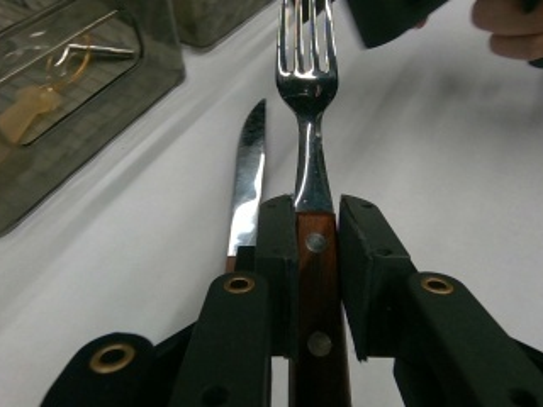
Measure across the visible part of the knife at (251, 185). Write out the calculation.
Actual size ≈ 1.4 cm
Edge pixels: (235, 184), (262, 187)
Size in pixels = √((262 - 235)² + (187 - 184)²) = 27 px
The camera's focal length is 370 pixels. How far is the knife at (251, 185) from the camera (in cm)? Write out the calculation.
Distance = focal length · actual size / size in pixels = 370 · 1.4 / 27 = 19.2 cm
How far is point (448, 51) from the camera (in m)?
0.275
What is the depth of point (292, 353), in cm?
7.7
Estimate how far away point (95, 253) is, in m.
0.172
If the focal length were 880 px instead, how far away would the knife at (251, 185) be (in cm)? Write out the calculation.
Distance = focal length · actual size / size in pixels = 880 · 1.4 / 27 = 45.6 cm
